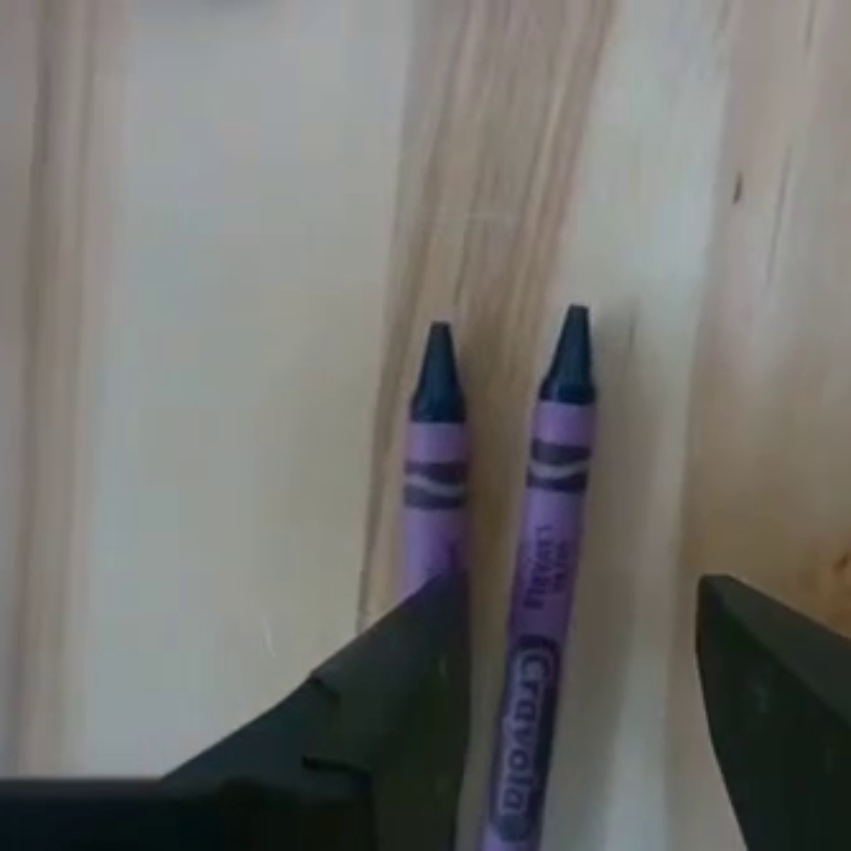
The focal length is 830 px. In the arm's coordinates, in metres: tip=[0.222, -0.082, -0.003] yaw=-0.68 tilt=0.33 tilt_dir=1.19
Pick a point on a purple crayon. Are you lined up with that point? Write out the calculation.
Purple crayon: at (564, 416)
Spot straight below the gripper: (588, 599)
Offset right in the image ≈ -0.003 m
Offset up in the image ≈ 0.026 m
Image right, in the arm's axes = (cos(yaw), sin(yaw)) = (cos(-0.68), sin(-0.68)) = (0.778, -0.629)
Image up, in the arm's axes = (-sin(yaw), cos(yaw)) = (0.629, 0.778)
Move = offset right * image right + offset up * image up = -0.003 * (0.778, -0.629) + 0.026 * (0.629, 0.778) = (0.014, 0.022) m
Target = tip + move = (0.222, -0.082) + (0.014, 0.022) = (0.236, -0.060) m
Distance to move = sqrt(0.014^2 + 0.022^2) = 0.026 m
Lined up (within 0.02 m)? 0.026 >= 0.02, so no
